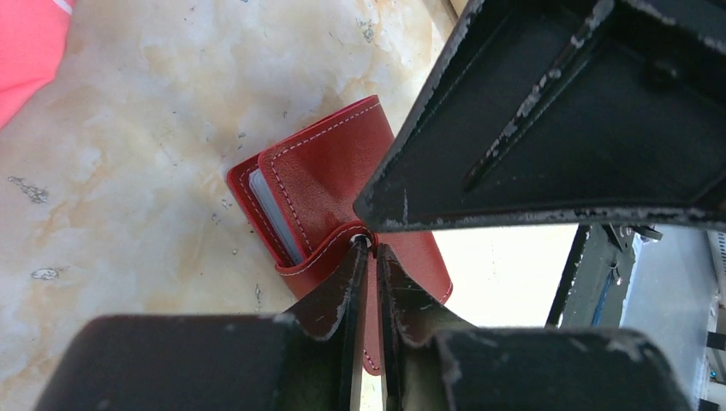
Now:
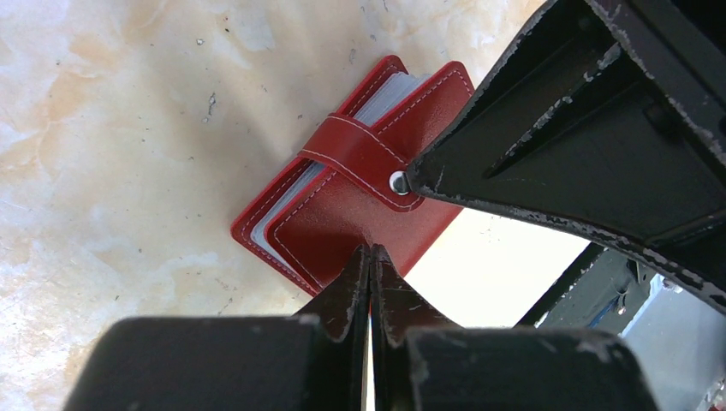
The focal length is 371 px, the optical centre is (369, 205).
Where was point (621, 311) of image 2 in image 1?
[618, 281]
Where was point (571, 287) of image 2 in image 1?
[572, 282]
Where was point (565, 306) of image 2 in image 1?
[573, 300]
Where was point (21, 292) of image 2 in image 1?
out of view
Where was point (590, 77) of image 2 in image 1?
moved
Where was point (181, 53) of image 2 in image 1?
[224, 270]
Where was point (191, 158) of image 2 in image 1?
hidden
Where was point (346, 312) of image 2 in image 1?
on the gripper
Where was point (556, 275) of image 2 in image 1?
[557, 279]
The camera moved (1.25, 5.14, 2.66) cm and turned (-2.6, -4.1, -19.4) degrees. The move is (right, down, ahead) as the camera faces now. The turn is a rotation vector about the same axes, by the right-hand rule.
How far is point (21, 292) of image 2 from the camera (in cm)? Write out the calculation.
Same point in image 1: out of view, so can't triangulate
Estimated depth ≈ 11.5 cm
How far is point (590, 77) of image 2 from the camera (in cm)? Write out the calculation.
Same point in image 1: it moved, so can't triangulate
Estimated depth ≈ 8.4 cm
